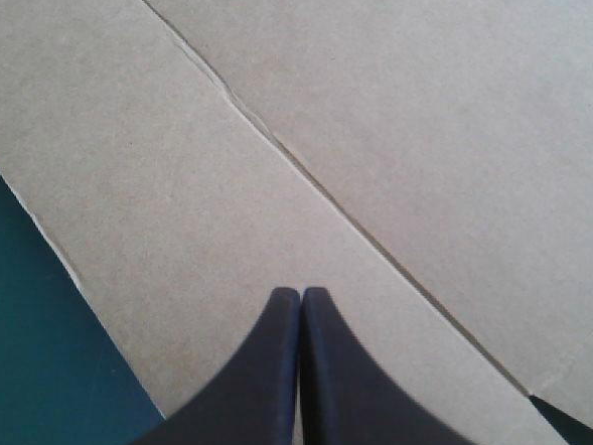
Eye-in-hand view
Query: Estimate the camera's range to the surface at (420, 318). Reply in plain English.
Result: Roughly 8.3 inches.
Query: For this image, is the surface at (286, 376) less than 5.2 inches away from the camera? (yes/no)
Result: yes
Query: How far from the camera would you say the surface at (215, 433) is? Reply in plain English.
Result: About 2.6 inches from the camera.
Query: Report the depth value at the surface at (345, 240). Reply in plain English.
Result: The surface at (345, 240) sits about 8.6 inches away.
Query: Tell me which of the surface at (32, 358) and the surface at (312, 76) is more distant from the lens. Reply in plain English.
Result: I think the surface at (312, 76).
